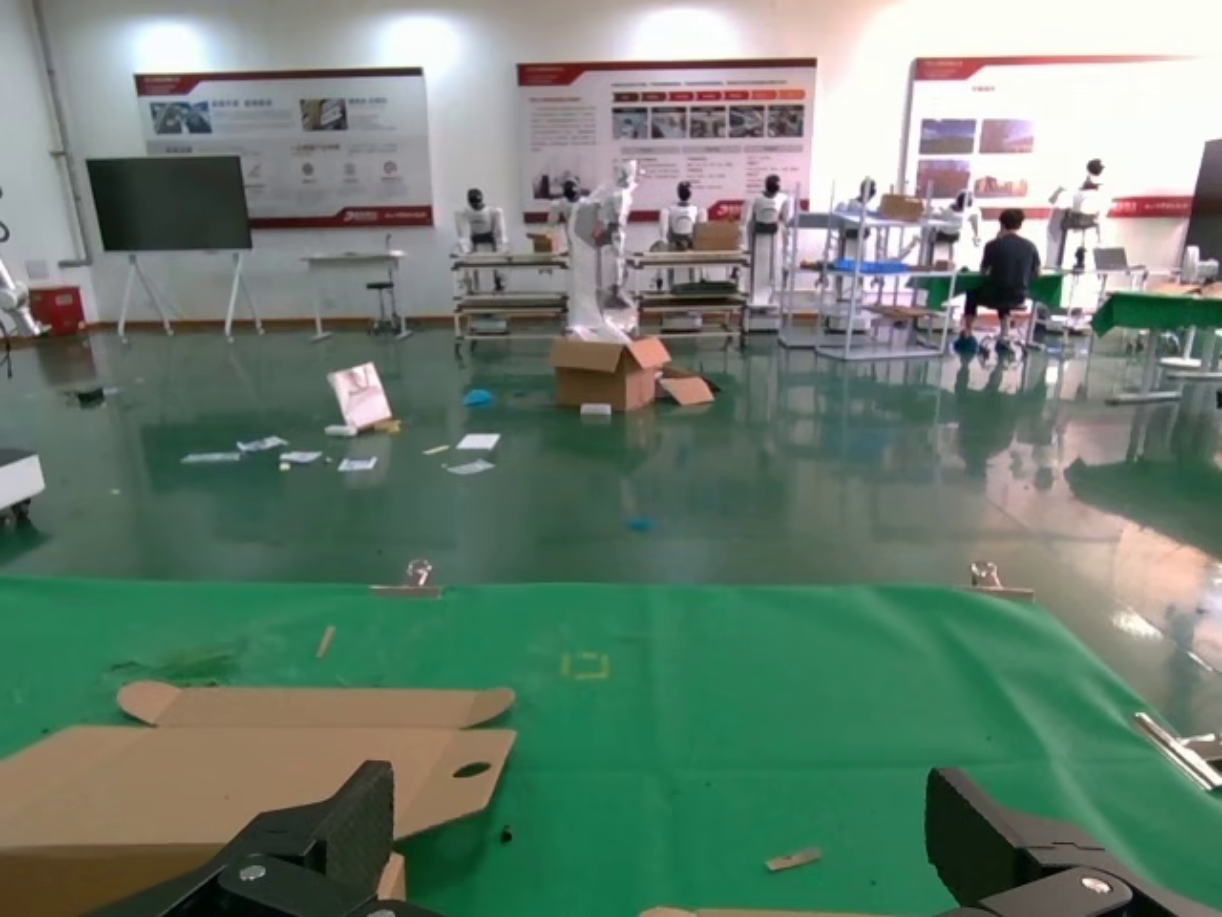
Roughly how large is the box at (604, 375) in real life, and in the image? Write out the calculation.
Real span: about 59.3 cm
Edges: (556, 375), (655, 375)
Span in the image = 655 - 556 = 99 px
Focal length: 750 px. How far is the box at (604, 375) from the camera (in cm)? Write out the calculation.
Distance = focal length * real span / span in the image = 750 * 59.3 / 99 = 449.2 cm
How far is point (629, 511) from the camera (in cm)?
312.7
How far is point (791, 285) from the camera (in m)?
6.868
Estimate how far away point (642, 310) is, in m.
6.742
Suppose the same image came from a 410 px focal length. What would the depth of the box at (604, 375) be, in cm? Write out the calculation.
Distance = focal length * real span / span in the image = 410 * 59.3 / 99 = 245.6 cm
